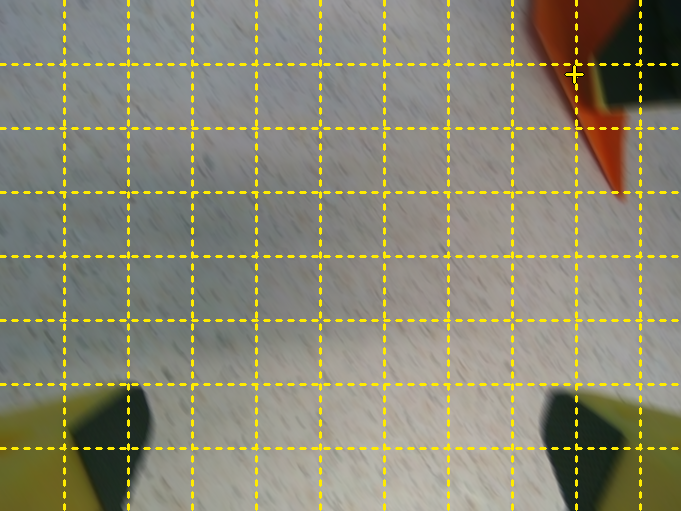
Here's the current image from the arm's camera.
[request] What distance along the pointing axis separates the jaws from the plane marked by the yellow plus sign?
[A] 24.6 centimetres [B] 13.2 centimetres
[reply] [A]
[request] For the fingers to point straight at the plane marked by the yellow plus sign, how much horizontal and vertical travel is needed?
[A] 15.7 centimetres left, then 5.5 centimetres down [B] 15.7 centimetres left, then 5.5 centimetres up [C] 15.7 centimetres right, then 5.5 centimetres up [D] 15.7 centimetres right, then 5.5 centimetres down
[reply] [C]
